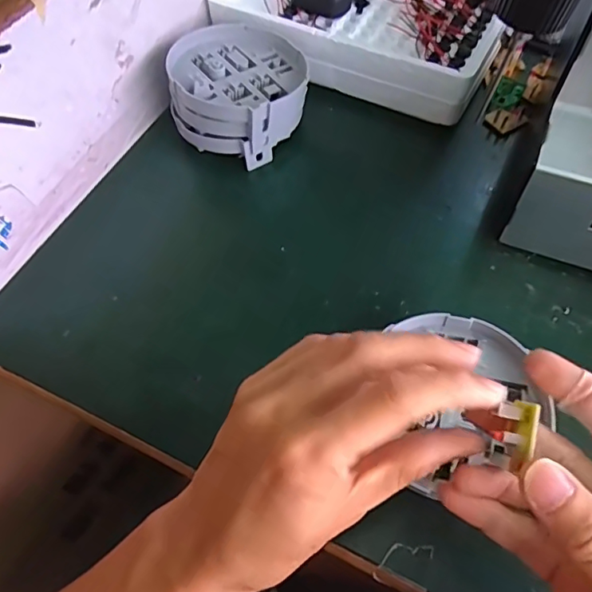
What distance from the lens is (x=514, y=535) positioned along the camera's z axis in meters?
0.213

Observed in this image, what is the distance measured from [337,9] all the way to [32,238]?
305mm

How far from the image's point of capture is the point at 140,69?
0.400 m

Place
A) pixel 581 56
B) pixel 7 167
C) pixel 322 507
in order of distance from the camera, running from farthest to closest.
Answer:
1. pixel 7 167
2. pixel 581 56
3. pixel 322 507

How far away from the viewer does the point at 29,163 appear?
336mm

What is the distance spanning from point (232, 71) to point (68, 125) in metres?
0.130

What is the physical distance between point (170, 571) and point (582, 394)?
7.39 inches

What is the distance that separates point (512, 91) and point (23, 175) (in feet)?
1.256

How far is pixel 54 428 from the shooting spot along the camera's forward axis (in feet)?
1.850

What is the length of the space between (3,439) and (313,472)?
1.387 ft

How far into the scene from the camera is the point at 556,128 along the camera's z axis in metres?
0.310

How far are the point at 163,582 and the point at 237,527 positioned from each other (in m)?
0.050

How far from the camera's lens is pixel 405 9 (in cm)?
42.9

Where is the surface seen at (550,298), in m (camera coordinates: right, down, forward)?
(0.170, 0.002, 0.342)

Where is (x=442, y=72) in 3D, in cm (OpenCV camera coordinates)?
(11.4, -17.5, 40.1)

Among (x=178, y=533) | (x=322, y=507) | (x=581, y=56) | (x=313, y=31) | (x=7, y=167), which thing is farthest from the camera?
(x=313, y=31)

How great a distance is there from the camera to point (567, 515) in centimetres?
18.2

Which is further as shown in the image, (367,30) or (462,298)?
(367,30)

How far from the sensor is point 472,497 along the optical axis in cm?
21.1

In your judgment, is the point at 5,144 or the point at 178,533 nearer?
the point at 178,533

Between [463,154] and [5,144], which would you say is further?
[463,154]

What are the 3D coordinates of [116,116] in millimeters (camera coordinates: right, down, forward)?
(-138, -138, 393)

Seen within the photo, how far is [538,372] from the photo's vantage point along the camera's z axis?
0.218 meters
